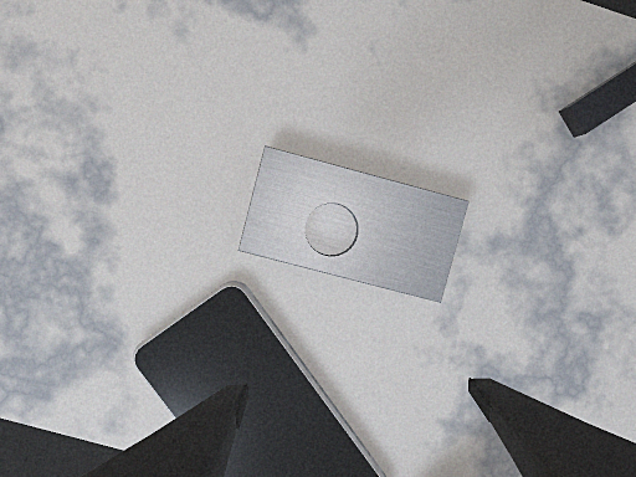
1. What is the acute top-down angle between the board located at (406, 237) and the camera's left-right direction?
15°
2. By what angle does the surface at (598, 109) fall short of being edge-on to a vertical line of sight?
90°
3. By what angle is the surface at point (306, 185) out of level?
0°
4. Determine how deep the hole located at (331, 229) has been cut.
0.8cm
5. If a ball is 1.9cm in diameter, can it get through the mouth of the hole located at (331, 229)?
yes
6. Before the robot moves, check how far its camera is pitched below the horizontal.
87°
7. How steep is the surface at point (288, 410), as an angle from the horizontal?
0°
